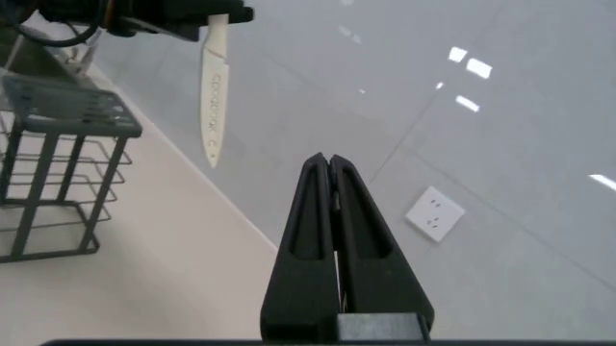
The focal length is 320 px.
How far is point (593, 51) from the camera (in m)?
0.500
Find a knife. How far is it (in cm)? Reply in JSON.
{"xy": [214, 86], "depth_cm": 29.7}
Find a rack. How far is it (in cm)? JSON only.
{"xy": [71, 101], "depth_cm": 36.6}
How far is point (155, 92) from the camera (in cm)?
108.7
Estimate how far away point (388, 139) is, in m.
0.667
